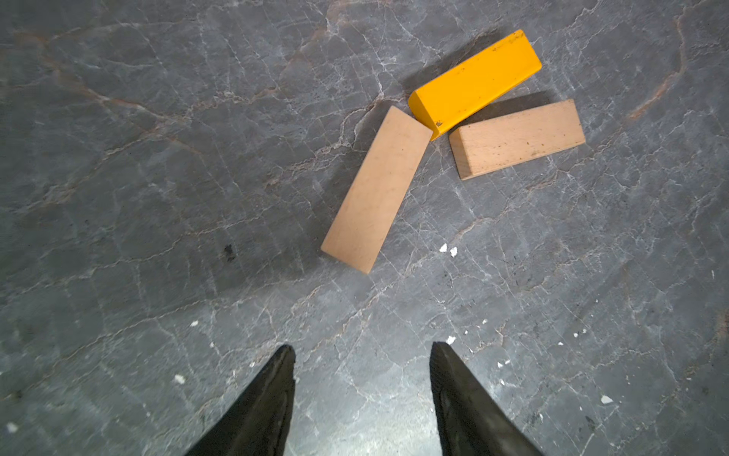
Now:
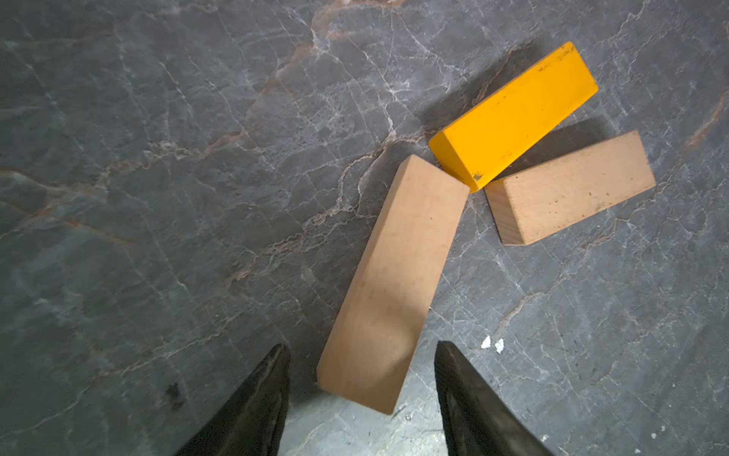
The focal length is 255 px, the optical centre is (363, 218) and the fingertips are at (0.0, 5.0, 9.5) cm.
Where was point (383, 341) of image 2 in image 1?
[364, 226]
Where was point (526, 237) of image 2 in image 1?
[473, 170]
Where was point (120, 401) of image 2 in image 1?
[197, 251]
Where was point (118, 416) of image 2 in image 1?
[196, 259]
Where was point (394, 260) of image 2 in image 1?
[374, 175]
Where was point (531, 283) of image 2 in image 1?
[482, 210]
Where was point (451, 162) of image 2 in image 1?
[421, 114]
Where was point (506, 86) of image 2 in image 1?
[466, 61]
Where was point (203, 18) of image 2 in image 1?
[253, 9]
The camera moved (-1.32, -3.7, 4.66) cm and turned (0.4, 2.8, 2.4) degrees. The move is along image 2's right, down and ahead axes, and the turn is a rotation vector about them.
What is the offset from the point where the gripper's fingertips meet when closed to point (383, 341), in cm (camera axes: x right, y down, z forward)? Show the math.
Match in image 1: (364, 226)
Lens distortion: small
Corrected for the turn = (364, 226) rotated by (-0.4, -2.8, -2.4) degrees = (352, 228)
Shift in y = 228 - 341 = -113 px
Pixels from centre = 228 - 218 = 10 px
Depth = (focal length * move down - pixels from centre * move ahead) / shift = (255 * (-3.7) - 10 * 4.66) / (-113) = (-943.5 - 46.6) / (-113) = -990.1 / (-113) = 8.8 cm
Right of the camera ~ 0.7 cm
Down from the camera ~ 4.0 cm
From the fingertips = (right, down, depth) - fingertips = (0.7, 4.0, 8.8) - (0.0, 5.0, 9.5) = (0.7, -1.0, -0.7) cm
Would the fingertips close on that exact spot? maybe
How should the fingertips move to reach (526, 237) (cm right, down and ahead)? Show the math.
Match in image 1: (473, 170)
Lens distortion: small
Corrected for the turn = (473, 170) rotated by (-0.4, -2.8, -2.4) degrees = (456, 169)
Shift in x = 456 - 526 = -70 px
Pixels from centre = 456 - 363 = 93 px
Depth = (focal length * move right - pixels from centre * move ahead) / shift = (255 * (-1.32) - 93 * 4.66) / (-70) = (-336.6 - 433.38) / (-70) = -769.98 / (-70) = 11.0 cm
Right of the camera = (x - centre x) * depth / focal length = (526 - 363) * 11.0 / 255 = 7.0 cm
Down from the camera = (y - centre y) * depth / focal length = (237 - 218) * 11.0 / 255 = 0.8 cm
From the fingertips = (right, down, depth) - fingertips = (7.0, 0.8, 11.0) - (0.0, 5.0, 9.5) = (7.0, -4.2, 1.5) cm
Would the fingertips close on that exact spot? no
